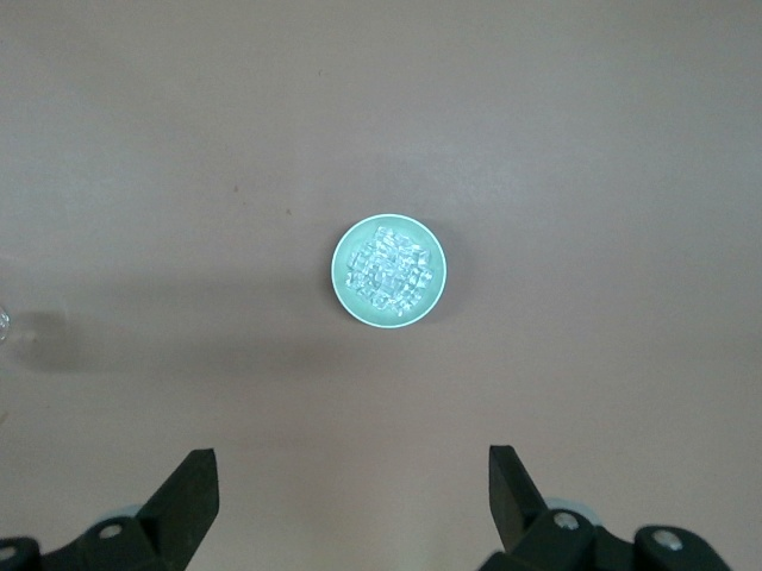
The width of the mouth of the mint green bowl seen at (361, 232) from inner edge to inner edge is 127 millimeters.
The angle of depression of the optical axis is 81°.
